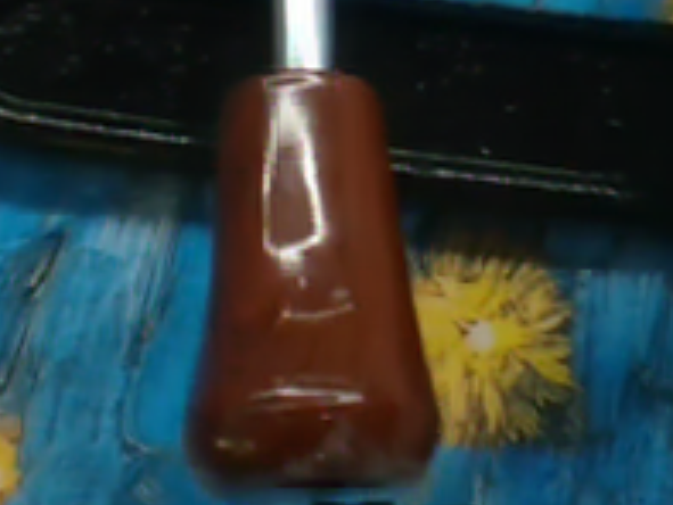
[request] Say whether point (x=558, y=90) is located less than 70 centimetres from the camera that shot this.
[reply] yes
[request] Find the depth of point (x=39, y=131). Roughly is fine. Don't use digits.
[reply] thirty-four centimetres
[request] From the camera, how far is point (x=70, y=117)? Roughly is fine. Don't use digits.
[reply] thirty-four centimetres
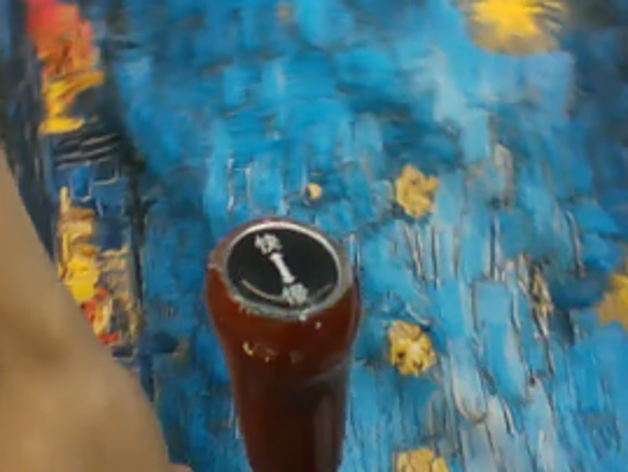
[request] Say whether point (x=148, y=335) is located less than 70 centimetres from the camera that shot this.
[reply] yes
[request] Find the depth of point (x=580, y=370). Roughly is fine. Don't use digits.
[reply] forty-eight centimetres
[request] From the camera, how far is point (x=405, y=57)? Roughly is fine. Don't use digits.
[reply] fifty-three centimetres
